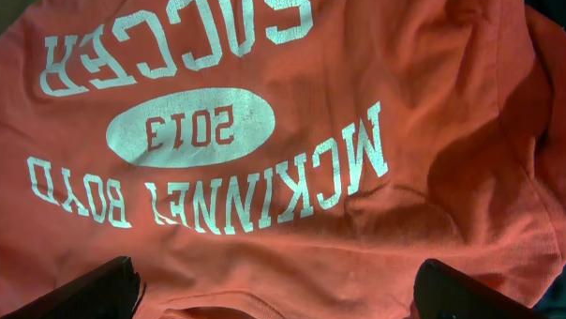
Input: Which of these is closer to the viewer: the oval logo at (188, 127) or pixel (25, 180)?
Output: That would be the oval logo at (188, 127).
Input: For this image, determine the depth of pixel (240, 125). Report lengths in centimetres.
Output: The depth is 22 cm.
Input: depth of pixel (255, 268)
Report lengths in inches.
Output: Estimated at 9 in.
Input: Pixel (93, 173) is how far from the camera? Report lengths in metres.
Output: 0.26 m, roughly.
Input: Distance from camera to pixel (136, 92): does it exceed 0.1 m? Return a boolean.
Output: True
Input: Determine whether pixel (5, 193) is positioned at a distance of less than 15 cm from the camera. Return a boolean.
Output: False
